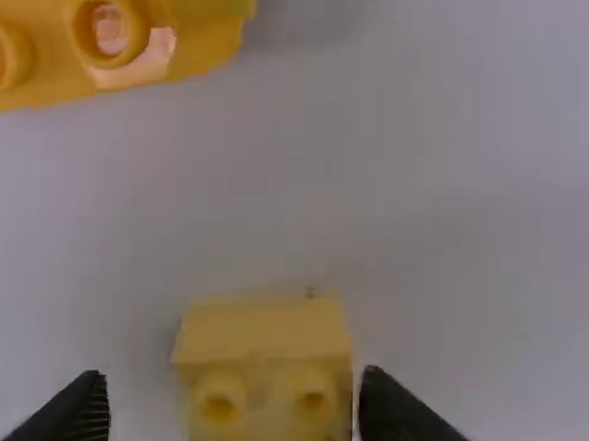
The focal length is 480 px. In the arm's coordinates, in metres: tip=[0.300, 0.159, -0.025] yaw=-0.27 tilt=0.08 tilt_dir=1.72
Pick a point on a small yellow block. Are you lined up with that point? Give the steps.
Small yellow block: at (265, 345)
Spot straight below the gripper: (232, 396)
Error right in the image ≈ 0.006 m
Error up in the image ≈ 0.015 m
Image right, in the arm's axes = (cos(yaw), sin(yaw)) = (cos(-0.27), sin(-0.27)) = (0.964, -0.267)
Image up, in the arm's axes = (-sin(yaw), cos(yaw)) = (0.267, 0.964)
Move = error right × image right + error up × image up = 0.006 × (0.964, -0.267) + 0.015 × (0.267, 0.964) = (0.010, 0.013) m
New position = tip + move = (0.300, 0.159) + (0.010, 0.013) = (0.310, 0.172) m
Length of the move = √(0.010² + 0.013²) = 0.016 m
Lined up (within 0.02 m)? 0.016 < 0.02, so yes
